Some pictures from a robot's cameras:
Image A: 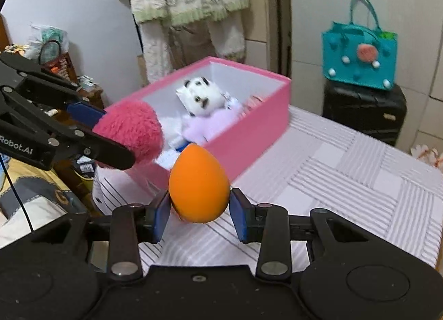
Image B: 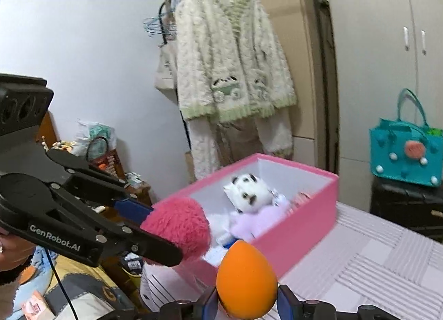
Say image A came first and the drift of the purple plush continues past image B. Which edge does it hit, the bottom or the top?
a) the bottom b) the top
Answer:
a
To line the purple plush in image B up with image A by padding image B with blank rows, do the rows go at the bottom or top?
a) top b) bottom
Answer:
b
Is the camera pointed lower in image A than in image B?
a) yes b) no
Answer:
a
